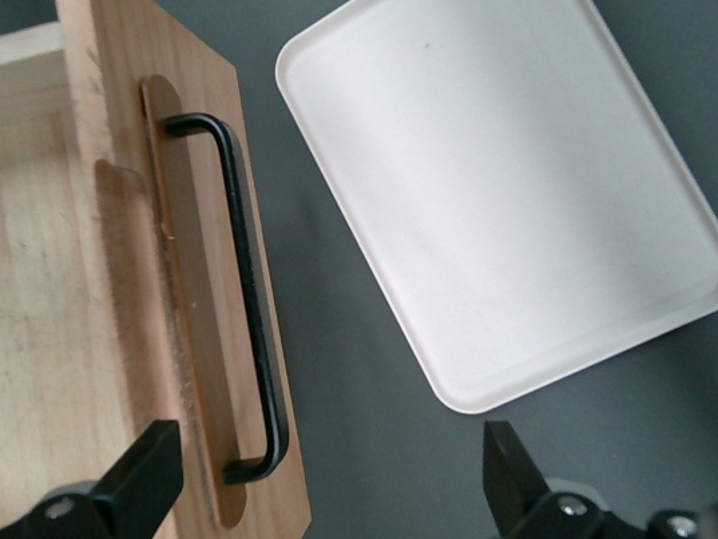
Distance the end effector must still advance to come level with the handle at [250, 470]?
The handle at [250, 470] is 6.9 cm ahead.
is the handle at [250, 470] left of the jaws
yes
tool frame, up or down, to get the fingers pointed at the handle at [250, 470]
The gripper should go down.
